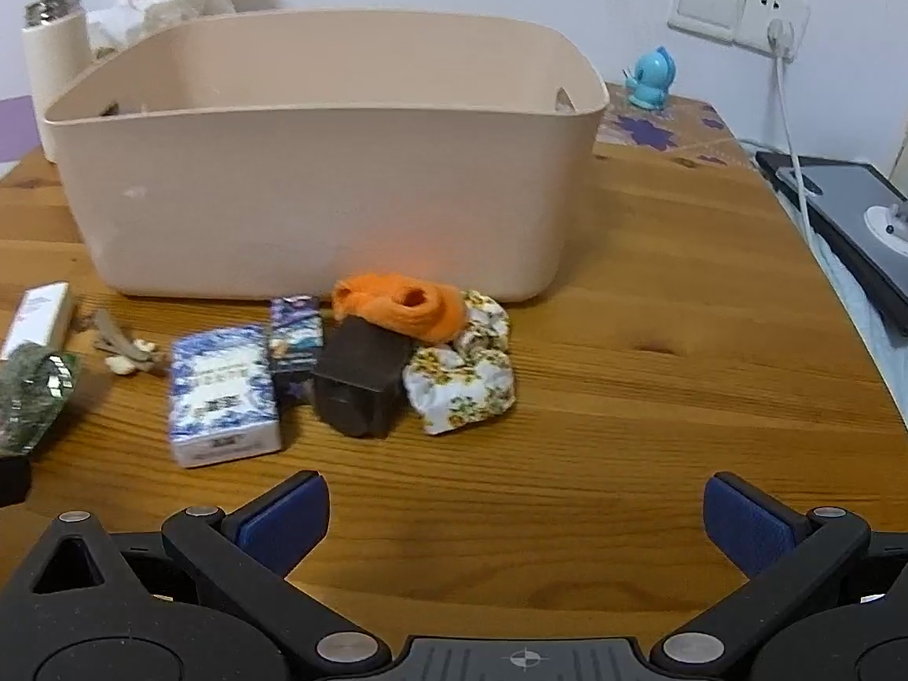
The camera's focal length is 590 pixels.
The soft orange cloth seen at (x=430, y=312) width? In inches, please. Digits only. 0.9
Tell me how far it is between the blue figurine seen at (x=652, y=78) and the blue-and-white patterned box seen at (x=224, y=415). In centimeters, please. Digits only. 54.3
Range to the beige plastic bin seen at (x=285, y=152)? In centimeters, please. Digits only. 22.3
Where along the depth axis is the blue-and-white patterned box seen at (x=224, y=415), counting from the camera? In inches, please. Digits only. 8.4
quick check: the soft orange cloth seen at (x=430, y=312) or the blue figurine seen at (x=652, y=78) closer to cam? soft orange cloth
